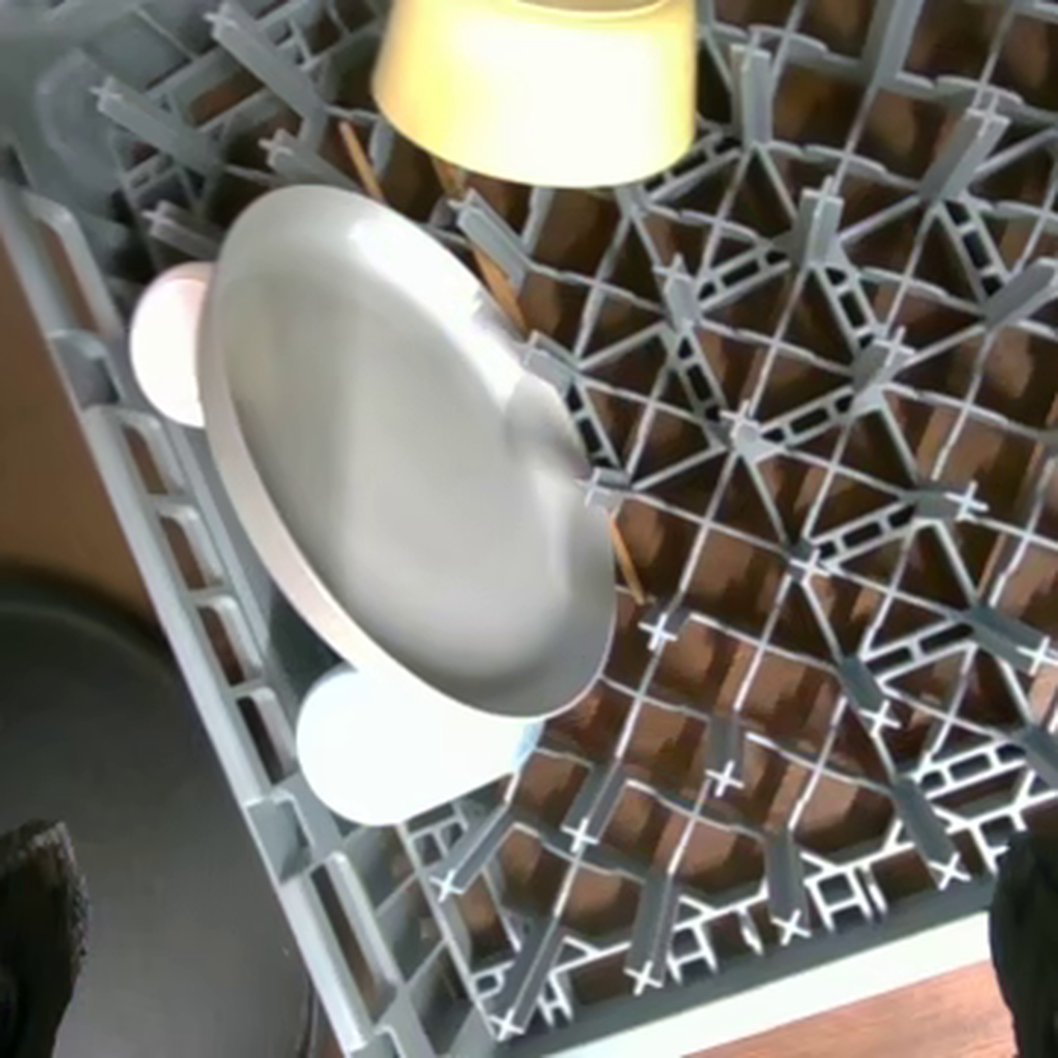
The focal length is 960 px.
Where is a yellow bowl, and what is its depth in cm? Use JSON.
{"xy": [536, 89], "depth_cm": 29.9}
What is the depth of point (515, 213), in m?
0.413
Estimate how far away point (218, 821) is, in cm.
45.7
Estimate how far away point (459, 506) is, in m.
0.333
